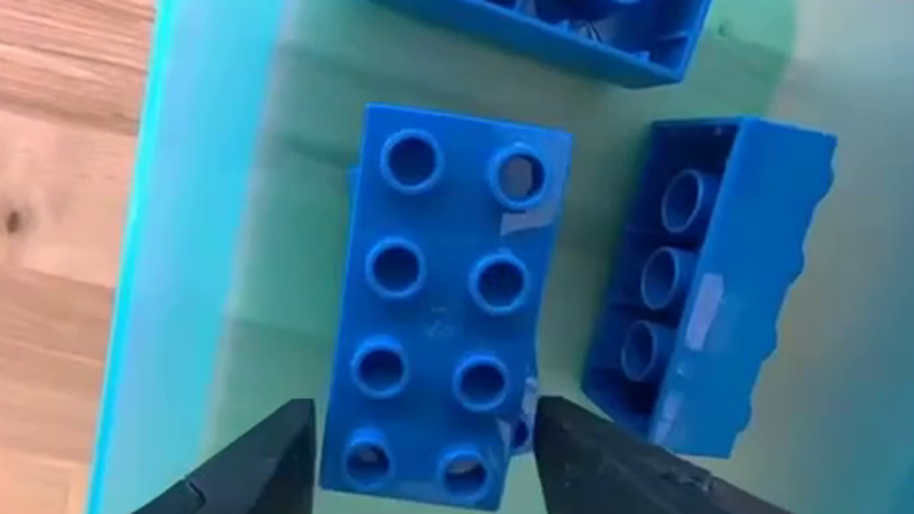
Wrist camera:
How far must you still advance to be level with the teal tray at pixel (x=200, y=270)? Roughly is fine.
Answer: 36mm or so.
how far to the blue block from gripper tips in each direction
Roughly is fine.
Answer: 3mm to the left, 27mm up and 4mm back, relative to the hand.
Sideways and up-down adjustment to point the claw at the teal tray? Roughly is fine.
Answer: The offset is 49mm to the left and 19mm up.
